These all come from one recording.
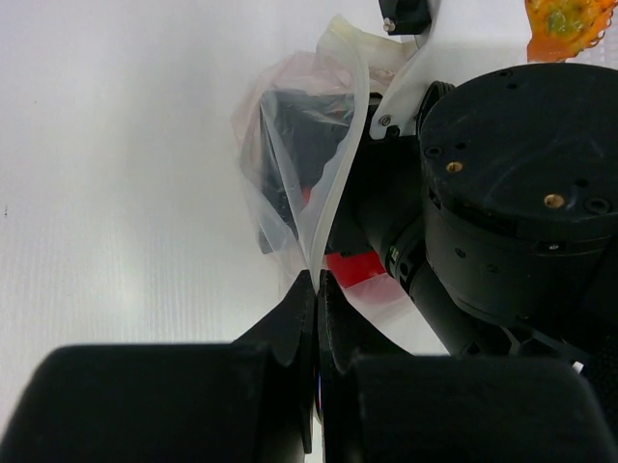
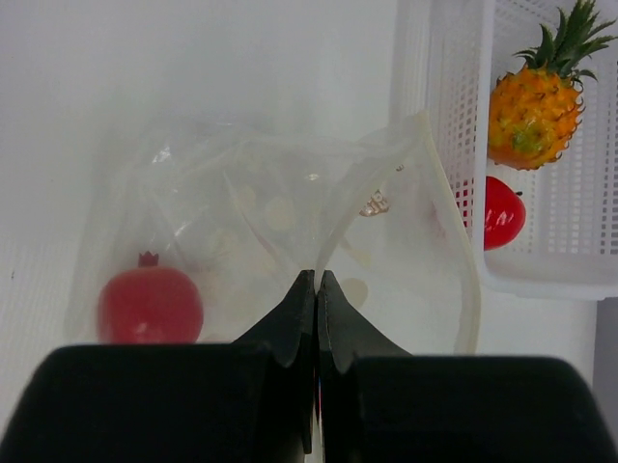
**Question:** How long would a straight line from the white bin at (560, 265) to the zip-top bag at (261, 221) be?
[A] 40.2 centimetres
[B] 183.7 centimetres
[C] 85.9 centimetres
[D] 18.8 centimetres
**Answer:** A

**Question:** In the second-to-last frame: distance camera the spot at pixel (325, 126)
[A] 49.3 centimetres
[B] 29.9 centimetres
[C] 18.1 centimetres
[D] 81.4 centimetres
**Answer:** C

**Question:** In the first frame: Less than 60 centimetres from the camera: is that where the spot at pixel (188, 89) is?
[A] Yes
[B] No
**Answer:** A

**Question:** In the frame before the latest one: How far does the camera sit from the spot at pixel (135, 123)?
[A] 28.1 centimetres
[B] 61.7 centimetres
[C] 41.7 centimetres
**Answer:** A

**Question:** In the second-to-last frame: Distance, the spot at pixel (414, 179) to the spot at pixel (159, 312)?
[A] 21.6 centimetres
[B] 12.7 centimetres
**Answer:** A

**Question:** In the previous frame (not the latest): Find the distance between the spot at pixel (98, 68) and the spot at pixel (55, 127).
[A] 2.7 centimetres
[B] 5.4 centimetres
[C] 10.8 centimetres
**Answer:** B

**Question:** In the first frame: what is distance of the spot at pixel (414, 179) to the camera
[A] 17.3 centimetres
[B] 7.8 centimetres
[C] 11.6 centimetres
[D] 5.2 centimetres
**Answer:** A

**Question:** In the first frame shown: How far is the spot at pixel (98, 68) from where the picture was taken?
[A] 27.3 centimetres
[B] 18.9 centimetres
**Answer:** A

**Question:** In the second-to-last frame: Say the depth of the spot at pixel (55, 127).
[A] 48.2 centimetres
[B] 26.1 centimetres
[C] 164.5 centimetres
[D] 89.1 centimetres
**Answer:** B

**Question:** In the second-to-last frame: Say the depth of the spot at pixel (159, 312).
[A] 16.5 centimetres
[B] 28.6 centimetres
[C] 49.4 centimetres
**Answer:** B

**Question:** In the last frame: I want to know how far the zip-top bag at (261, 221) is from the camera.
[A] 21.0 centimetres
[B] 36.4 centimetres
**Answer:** B

